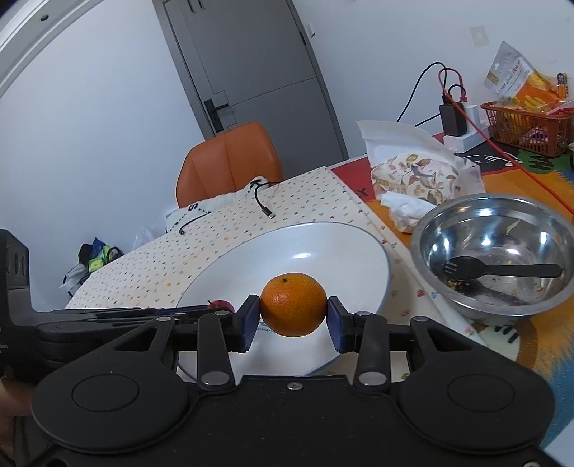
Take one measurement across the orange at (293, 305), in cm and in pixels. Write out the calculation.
Actual span ≈ 3.3 cm
Endpoints: (293, 273), (293, 336)
Apparent span = 336 − 273 = 63 px
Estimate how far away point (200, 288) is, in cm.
27.4
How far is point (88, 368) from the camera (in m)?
0.047
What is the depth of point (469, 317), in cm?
15.2
